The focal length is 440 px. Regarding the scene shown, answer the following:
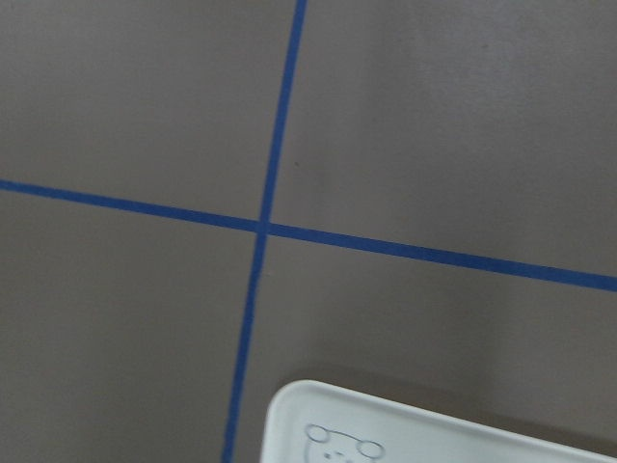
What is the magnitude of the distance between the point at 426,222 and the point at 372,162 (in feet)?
0.213

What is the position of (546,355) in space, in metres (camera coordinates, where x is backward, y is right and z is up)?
(-0.317, 0.170, -0.090)

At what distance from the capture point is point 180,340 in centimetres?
39.1

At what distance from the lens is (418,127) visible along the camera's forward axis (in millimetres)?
355

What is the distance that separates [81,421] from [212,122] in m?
0.301

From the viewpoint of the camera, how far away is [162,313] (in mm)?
398

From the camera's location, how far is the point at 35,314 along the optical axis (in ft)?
1.424

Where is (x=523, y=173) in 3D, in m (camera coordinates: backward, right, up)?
(-0.332, 0.160, 0.042)

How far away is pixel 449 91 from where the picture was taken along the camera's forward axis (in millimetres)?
351

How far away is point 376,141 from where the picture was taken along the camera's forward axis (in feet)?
1.189

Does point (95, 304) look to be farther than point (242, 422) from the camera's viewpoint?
Yes

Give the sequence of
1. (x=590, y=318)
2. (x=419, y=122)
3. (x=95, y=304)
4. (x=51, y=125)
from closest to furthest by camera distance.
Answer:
1. (x=590, y=318)
2. (x=419, y=122)
3. (x=95, y=304)
4. (x=51, y=125)

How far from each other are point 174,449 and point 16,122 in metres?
0.364

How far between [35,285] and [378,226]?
34.0cm

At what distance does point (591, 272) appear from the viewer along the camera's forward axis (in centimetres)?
31.4

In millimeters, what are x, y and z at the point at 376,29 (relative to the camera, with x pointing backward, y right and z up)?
(-371, 57, 167)

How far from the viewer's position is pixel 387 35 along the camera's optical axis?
36.8cm

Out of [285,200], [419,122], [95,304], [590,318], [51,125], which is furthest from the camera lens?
[51,125]

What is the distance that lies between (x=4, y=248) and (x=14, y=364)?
11.6cm

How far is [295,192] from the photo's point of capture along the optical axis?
1.234ft

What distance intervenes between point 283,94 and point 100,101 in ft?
0.621

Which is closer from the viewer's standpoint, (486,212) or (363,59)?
(486,212)
